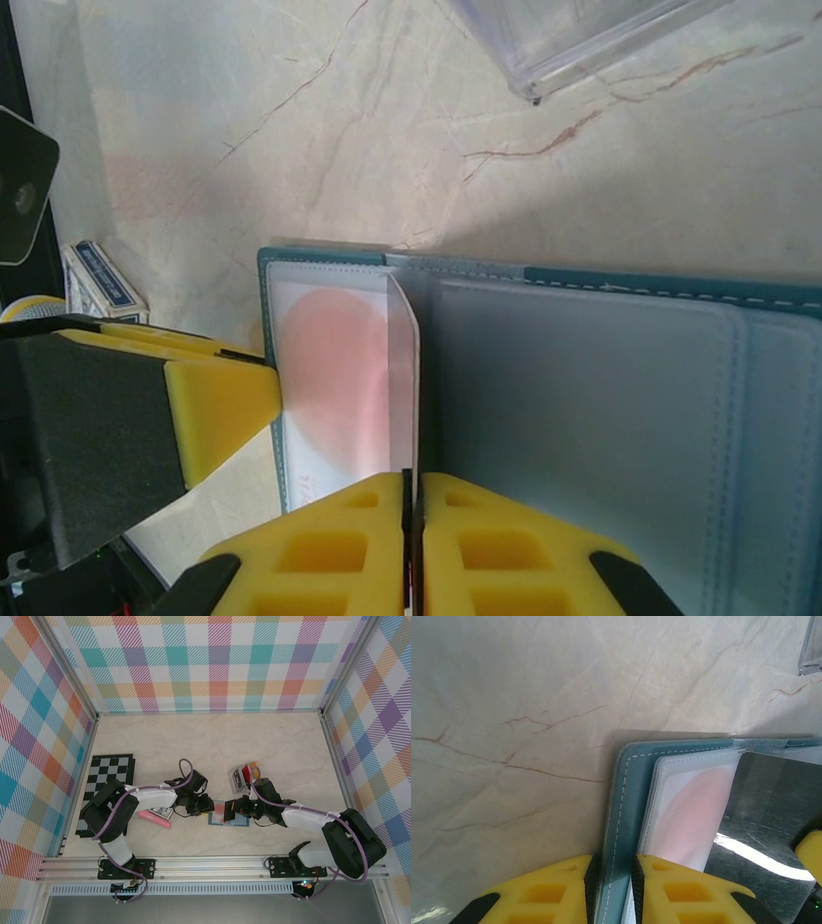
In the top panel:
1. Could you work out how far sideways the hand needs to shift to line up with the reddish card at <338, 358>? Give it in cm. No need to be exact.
left 2 cm
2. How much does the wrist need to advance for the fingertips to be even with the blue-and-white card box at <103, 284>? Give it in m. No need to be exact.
approximately 0.19 m
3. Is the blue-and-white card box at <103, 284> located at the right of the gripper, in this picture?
no
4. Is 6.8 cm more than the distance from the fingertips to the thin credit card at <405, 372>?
yes
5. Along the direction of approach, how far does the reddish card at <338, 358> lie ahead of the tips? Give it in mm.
approximately 55 mm
